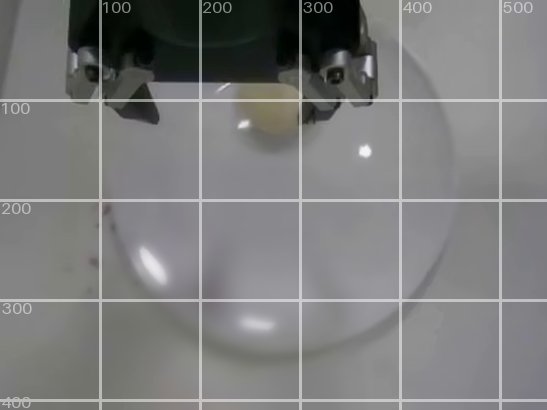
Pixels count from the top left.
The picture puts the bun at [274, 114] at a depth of 35.7 cm.
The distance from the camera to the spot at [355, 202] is 34.7 cm.
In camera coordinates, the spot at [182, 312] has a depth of 33.7 cm.
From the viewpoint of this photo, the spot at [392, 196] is 34.2 cm away.
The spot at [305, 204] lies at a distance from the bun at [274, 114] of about 9.2 cm.
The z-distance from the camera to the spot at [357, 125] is 35.2 cm.
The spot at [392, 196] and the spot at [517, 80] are 15.2 cm apart.
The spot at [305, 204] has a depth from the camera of 35.2 cm.
